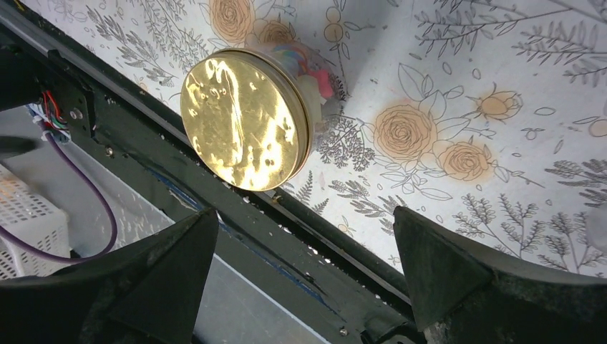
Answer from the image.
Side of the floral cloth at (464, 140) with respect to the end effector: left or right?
right
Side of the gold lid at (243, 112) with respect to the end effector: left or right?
left
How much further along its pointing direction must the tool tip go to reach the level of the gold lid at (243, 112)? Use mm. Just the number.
52
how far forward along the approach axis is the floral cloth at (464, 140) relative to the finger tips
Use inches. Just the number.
2.2
